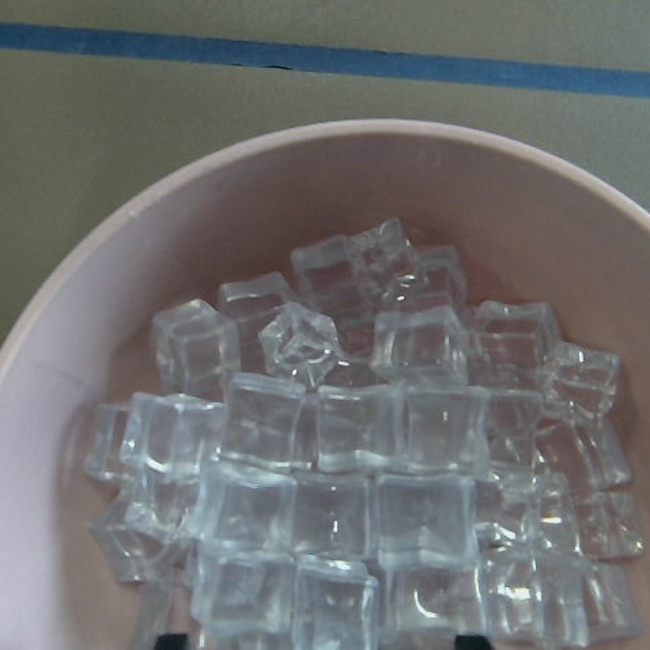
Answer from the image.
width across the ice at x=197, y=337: 1.0 inches
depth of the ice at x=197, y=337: 7.8 inches
